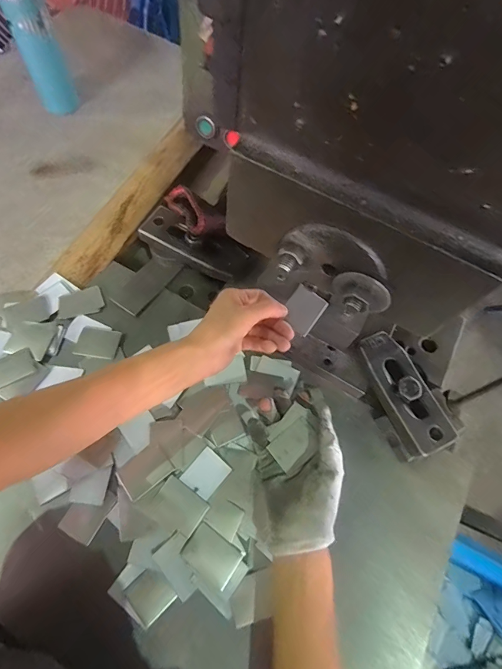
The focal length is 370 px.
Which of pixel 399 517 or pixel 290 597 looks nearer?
pixel 290 597

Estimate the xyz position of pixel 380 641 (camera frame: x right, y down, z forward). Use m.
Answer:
(0.118, 0.281, 0.356)

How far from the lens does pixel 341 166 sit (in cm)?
19.1

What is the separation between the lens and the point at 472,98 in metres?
0.140

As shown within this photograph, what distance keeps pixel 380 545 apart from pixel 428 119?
15.29 inches

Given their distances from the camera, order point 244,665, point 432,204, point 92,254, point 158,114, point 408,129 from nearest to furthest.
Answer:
point 408,129 → point 432,204 → point 244,665 → point 92,254 → point 158,114

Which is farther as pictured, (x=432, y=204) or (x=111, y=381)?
(x=111, y=381)

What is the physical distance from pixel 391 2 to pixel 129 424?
1.229ft

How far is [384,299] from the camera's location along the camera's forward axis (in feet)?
0.797

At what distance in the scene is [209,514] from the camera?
1.184ft

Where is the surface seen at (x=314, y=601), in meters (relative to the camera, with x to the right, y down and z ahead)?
(0.048, 0.204, 0.294)

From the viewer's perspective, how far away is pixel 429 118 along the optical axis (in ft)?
0.502

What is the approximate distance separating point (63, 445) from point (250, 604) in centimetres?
21.9

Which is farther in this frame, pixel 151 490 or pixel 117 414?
pixel 151 490

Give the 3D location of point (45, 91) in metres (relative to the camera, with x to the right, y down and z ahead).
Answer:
(-0.372, -0.440, 0.634)

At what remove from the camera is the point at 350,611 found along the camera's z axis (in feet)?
1.213

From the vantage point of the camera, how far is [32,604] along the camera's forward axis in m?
0.361

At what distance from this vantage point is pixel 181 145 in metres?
0.575

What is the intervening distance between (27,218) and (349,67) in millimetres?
566

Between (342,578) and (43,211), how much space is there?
2.083 ft

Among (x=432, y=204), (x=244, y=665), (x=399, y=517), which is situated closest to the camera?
(x=432, y=204)

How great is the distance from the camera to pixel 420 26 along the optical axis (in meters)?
0.129

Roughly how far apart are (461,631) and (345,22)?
2.321ft
